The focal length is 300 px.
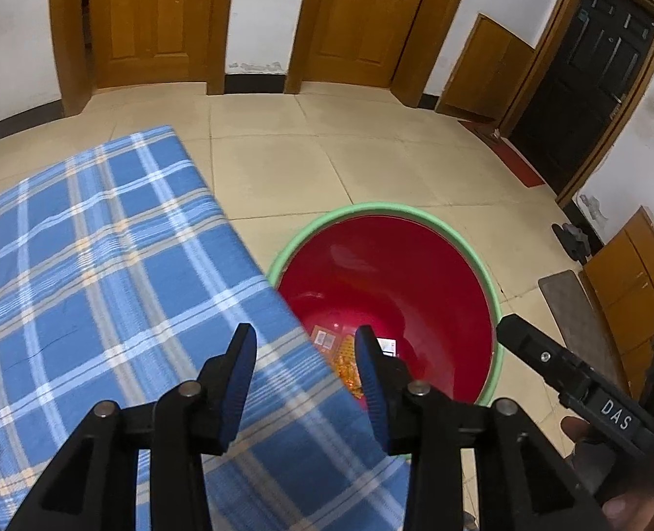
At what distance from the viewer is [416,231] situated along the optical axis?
0.326 m

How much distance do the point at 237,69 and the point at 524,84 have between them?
7.250 ft

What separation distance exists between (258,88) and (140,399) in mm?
1734

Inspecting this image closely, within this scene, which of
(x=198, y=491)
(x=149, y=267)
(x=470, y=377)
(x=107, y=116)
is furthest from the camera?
(x=107, y=116)

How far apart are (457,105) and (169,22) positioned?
83.07 inches

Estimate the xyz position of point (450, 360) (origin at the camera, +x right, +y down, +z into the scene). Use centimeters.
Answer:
(15.7, 12.1, 34.6)

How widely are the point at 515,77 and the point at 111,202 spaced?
2.763 metres

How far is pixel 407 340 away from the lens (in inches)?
18.03

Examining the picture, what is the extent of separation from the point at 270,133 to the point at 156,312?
127.4 cm

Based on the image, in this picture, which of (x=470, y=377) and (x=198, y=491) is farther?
(x=470, y=377)

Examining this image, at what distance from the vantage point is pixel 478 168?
160.7 cm

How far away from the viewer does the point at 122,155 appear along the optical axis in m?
0.248

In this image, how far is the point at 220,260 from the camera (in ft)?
0.690

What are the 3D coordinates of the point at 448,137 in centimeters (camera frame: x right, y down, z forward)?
(81.6, -83.1, 173.9)

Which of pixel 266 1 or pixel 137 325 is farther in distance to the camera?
pixel 266 1

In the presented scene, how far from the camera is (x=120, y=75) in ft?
4.046

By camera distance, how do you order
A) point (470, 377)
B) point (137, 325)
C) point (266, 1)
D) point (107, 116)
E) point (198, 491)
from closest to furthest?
point (198, 491) → point (137, 325) → point (470, 377) → point (266, 1) → point (107, 116)

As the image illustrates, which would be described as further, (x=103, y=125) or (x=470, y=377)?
(x=103, y=125)

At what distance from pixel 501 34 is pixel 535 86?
611 mm

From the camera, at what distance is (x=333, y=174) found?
119.2cm

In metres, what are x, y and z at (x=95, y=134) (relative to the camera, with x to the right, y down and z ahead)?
(-1.123, -0.634, 1.031)

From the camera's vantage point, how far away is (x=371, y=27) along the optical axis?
4.928ft

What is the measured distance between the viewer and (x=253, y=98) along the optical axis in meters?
1.442
